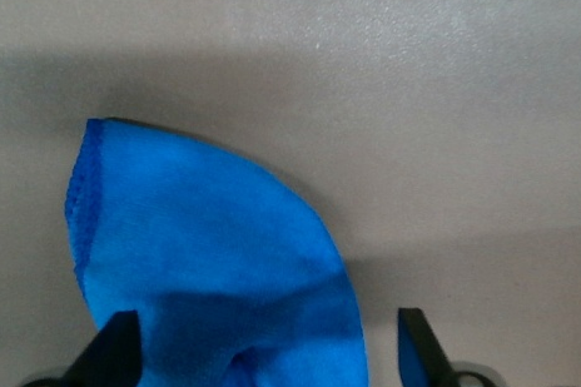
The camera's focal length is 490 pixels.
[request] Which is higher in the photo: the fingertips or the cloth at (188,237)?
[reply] The cloth at (188,237)
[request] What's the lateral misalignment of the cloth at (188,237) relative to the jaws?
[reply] Left 0.026 meters
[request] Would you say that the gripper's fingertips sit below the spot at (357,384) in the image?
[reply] No
